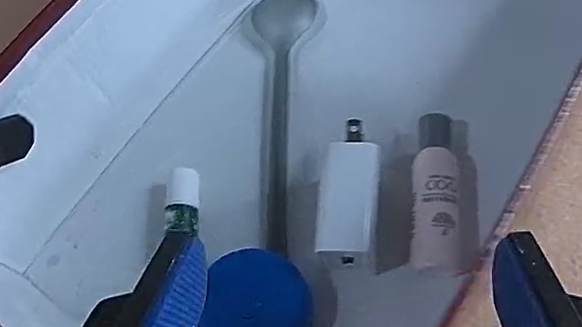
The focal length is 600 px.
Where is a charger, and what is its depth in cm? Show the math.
Location: (346, 206)
Edge pixels: (320, 189), (379, 194)
Size in the image = √((379 - 320)² + (194 - 189)²) = 59 px
True size ≈ 2.3 cm
Distance = focal length · true size / size in the image = 600 · 2.3 / 59 = 23.4 cm
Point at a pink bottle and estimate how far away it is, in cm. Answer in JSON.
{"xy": [441, 201], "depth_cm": 24.1}
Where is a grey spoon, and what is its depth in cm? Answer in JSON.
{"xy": [283, 93], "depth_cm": 30.0}
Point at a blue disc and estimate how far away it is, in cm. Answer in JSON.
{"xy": [254, 306], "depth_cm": 22.8}
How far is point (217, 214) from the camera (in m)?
0.27
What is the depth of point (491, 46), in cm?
30.5
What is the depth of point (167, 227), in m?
0.25
